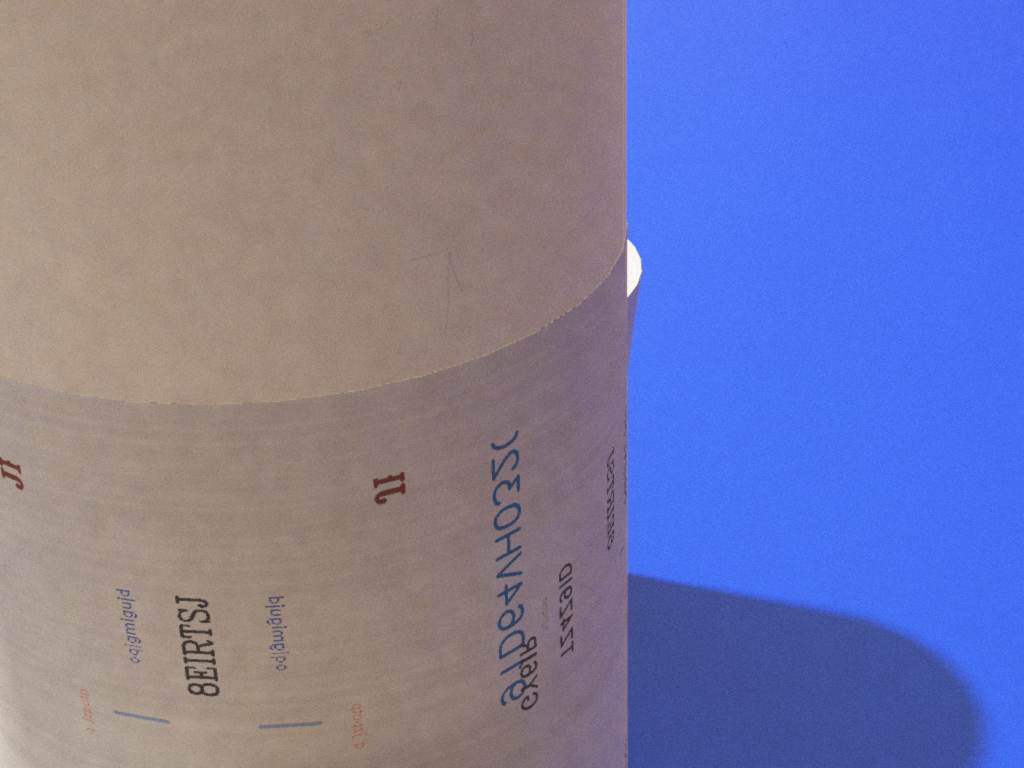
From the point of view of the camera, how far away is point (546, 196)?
20.7 cm

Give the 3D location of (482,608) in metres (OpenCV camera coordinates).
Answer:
(-0.003, 0.026, 0.223)

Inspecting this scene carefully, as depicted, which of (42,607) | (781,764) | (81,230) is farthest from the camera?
(781,764)

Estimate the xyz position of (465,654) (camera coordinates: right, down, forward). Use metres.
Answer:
(-0.005, 0.031, 0.224)

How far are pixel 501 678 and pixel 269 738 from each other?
2.8 centimetres

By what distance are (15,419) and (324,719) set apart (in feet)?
0.159

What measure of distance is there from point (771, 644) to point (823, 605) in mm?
19

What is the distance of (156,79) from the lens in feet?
0.602

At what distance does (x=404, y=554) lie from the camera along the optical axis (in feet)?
0.701

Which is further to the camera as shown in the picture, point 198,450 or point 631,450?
point 631,450

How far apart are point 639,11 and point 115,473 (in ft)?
2.031

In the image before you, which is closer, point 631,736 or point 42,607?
point 42,607

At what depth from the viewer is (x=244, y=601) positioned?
0.696ft

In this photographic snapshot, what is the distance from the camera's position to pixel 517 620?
228 millimetres

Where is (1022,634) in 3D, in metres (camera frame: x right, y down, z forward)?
(0.110, 0.054, 0.419)

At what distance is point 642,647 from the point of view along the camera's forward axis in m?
0.418

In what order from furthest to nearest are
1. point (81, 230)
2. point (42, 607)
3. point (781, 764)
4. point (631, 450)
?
point (631, 450)
point (781, 764)
point (42, 607)
point (81, 230)

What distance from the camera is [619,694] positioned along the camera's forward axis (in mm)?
260

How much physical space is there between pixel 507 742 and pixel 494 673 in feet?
0.037

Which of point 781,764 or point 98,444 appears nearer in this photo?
point 98,444

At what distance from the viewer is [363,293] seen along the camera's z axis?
7.76 inches

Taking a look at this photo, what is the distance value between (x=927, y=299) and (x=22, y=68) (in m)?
0.410

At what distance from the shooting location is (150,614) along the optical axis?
0.215 meters
